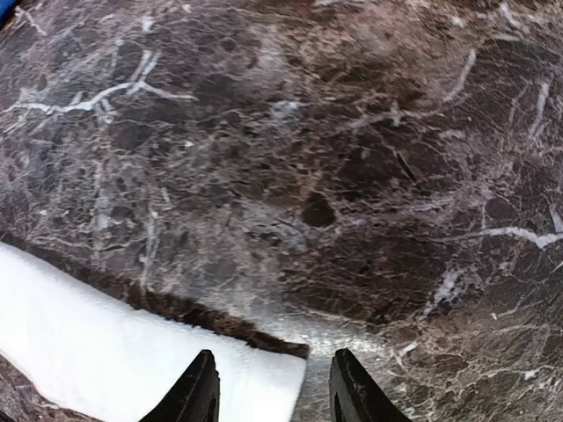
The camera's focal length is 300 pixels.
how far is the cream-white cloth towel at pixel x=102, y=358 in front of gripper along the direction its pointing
To be level with the cream-white cloth towel at pixel x=102, y=358, the gripper must still advance 4.7 centimetres.
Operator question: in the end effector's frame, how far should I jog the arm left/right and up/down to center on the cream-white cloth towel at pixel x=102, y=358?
In the gripper's own frame, pointing the fingers straight at the cream-white cloth towel at pixel x=102, y=358 calls for a shift of 12.0 centimetres to the left and 7.9 centimetres down.
